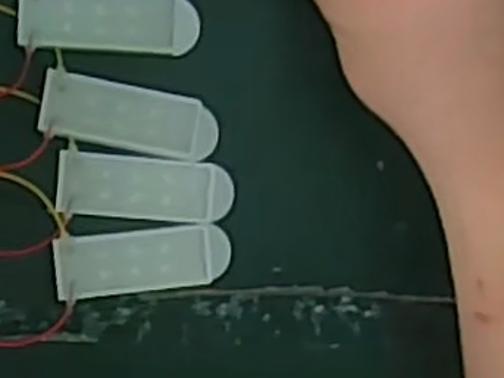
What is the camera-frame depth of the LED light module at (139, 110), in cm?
31.8
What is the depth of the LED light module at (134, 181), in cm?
32.3
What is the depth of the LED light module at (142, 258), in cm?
32.5
